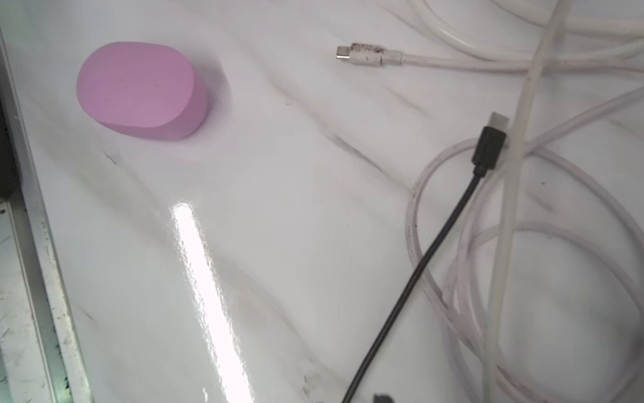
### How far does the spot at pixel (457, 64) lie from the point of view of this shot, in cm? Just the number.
19.5

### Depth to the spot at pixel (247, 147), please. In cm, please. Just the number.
20.3

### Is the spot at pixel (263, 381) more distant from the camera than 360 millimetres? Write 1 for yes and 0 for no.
0

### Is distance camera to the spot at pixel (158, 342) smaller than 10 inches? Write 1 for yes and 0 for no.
1

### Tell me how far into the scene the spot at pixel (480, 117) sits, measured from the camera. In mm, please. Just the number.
191

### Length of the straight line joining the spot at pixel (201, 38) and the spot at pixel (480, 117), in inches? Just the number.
6.1

